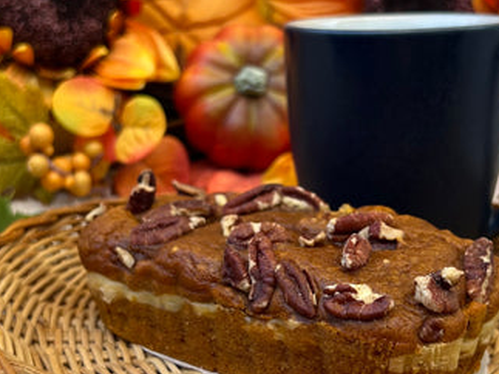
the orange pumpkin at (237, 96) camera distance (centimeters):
58.8
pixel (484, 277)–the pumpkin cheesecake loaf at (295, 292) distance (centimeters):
5.9
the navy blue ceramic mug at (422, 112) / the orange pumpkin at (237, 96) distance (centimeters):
16.2
